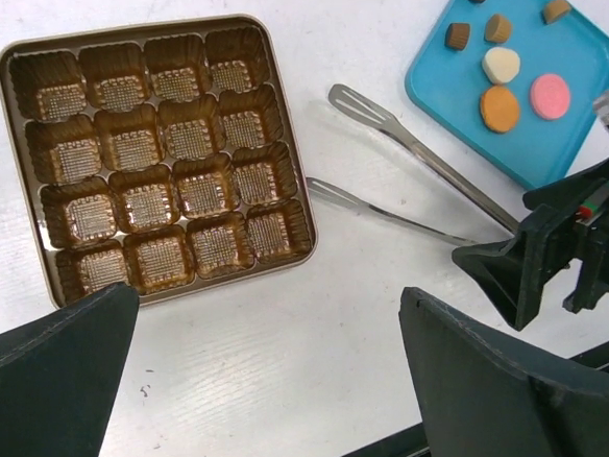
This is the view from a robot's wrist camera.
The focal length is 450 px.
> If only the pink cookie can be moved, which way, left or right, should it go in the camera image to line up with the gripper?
left
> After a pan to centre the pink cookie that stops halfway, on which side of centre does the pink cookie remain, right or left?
right
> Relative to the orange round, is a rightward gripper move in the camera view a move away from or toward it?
toward
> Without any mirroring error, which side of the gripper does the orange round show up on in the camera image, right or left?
right
